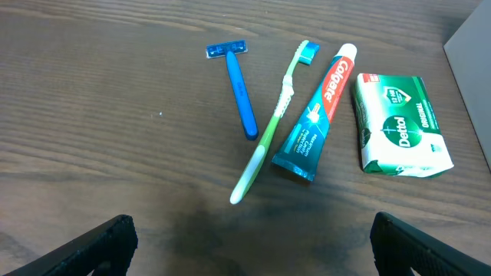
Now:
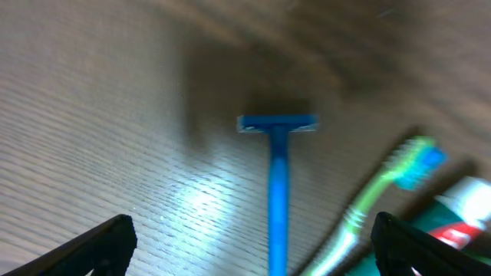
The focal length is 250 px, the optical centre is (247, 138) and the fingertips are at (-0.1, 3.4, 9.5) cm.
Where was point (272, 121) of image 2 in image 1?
[222, 43]
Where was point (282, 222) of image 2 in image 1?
[241, 82]
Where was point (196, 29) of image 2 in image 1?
[177, 29]
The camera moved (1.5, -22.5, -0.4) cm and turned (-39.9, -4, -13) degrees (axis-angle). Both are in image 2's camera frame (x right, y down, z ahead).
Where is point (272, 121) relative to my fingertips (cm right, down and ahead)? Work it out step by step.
Match in image 1: (222, 43)
Lens distortion: small
Corrected for the turn = (222, 43) rotated by (39.9, 4, 13) degrees = (301, -310)
Shift in y = -310 - 121 = -431 px
Pixels from centre = -310 - 138 = -448 px
Depth = (focal length × move down - pixels from centre × move ahead) / shift = (250 × (-22.5) - (-448) × (-0.4)) / (-431) = (-5625 - 179.2) / (-431) = -5804.2 / (-431) = 13.5 cm
Right of the camera = (x - centre x) × depth / focal length = (272 - 247) × 13.5 / 250 = 1.4 cm
Down from the camera = (y - centre y) × depth / focal length = (121 - 138) × 13.5 / 250 = -0.9 cm
Offset = (right, down, depth) - fingertips = (1.4, -0.9, 13.5) - (-0.1, 3.4, 9.5) = (1.5, -4.3, 4.0) cm
Between the fingers? no
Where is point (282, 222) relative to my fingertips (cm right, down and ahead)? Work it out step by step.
Match in image 1: (241, 82)
Lens distortion: small
Corrected for the turn = (241, 82) rotated by (39.9, 4, 13) degrees = (310, -184)
Shift in y = -184 - 222 = -406 px
Pixels from centre = -184 - 138 = -322 px
Depth = (focal length × move down - pixels from centre × move ahead) / shift = (250 × (-22.5) - (-322) × (-0.4)) / (-406) = (-5625 - 128.8) / (-406) = -5753.8 / (-406) = 14.2 cm
Right of the camera = (x - centre x) × depth / focal length = (282 - 247) × 14.2 / 250 = 2.0 cm
Down from the camera = (y - centre y) × depth / focal length = (222 - 138) × 14.2 / 250 = 4.8 cm
Offset = (right, down, depth) - fingertips = (2.0, 4.8, 14.2) - (-0.1, 3.4, 9.5) = (2.1, 1.4, 4.7) cm
Between the fingers? no
